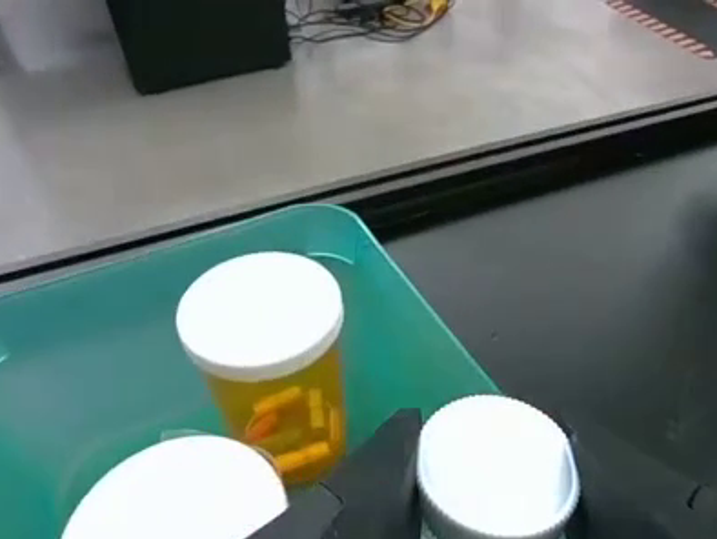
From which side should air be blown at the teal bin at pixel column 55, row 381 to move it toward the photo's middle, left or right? left
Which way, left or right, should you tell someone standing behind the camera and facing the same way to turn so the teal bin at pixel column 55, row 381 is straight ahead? left
